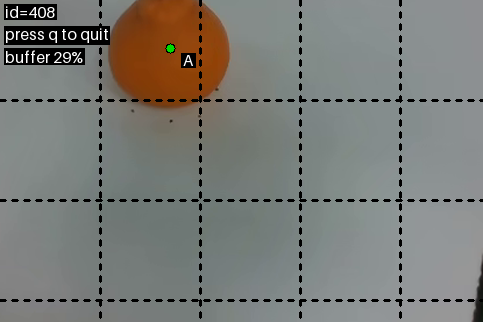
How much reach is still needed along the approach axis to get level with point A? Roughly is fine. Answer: 0.35 m
